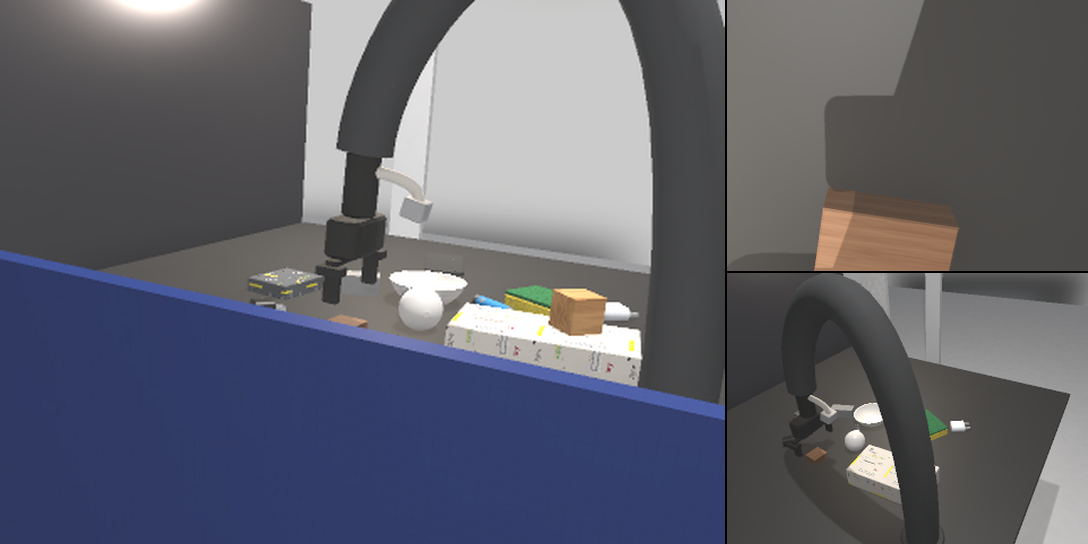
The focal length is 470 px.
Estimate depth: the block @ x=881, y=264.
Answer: It's about 14.7 cm away.
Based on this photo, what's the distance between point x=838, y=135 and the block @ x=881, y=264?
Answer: Best guess: 4.5 cm.
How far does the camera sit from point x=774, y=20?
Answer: Depth: 14.9 cm.
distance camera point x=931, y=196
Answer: Point x=931, y=196 sits about 16.6 cm away.
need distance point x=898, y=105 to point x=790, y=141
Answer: roughly 3.9 cm
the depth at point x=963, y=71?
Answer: 15.7 cm or so.
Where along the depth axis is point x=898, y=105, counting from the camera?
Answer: It's 15.8 cm away.
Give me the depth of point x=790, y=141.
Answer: Roughly 15.7 cm from the viewpoint.
